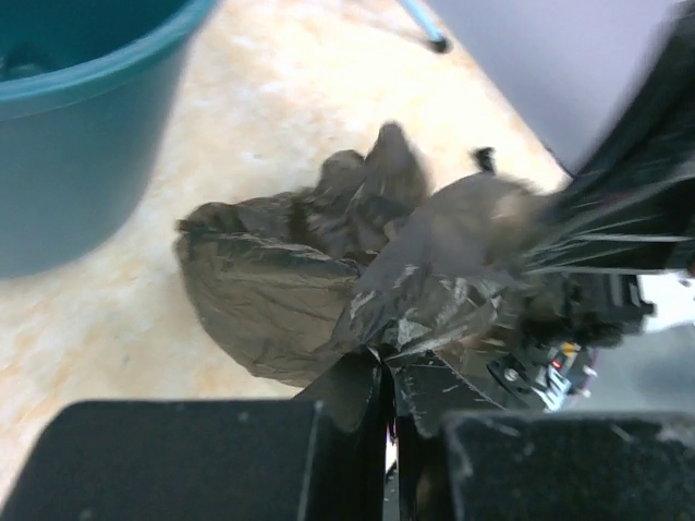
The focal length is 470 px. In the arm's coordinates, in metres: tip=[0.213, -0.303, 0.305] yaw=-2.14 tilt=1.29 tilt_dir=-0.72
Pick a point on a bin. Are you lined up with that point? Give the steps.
Bin: at (22, 141)
Spot straight below the gripper: (392, 320)
Gap right in the picture: about -0.119 m
Gap up in the picture: about 0.060 m
Picture right, in the arm's axes = (cos(yaw), sin(yaw)) = (cos(-2.14), sin(-2.14)) = (-0.539, -0.842)
Picture up, in the arm's axes = (-sin(yaw), cos(yaw)) = (0.842, -0.539)
Move = gap right * picture right + gap up * picture up = -0.119 * (-0.539, -0.842) + 0.060 * (0.842, -0.539) = (0.115, 0.068) m
Target = tip + move = (0.213, -0.303) + (0.115, 0.068) = (0.328, -0.235) m
Distance to move = sqrt(0.115^2 + 0.068^2) = 0.134 m
Lined up (within 0.02 m)? 0.134 >= 0.02, so no
